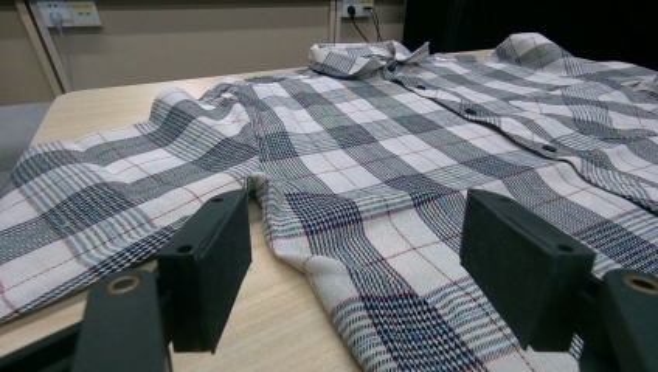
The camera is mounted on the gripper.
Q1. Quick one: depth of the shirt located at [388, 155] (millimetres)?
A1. 269 mm

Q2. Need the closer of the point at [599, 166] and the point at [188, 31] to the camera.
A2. the point at [599, 166]

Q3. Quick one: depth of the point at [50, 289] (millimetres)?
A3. 151 mm

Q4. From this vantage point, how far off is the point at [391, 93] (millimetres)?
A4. 395 mm

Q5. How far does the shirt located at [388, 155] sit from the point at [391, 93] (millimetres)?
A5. 154 mm

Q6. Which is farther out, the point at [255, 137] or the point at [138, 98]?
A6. the point at [138, 98]

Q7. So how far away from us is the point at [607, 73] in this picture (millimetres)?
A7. 504 mm

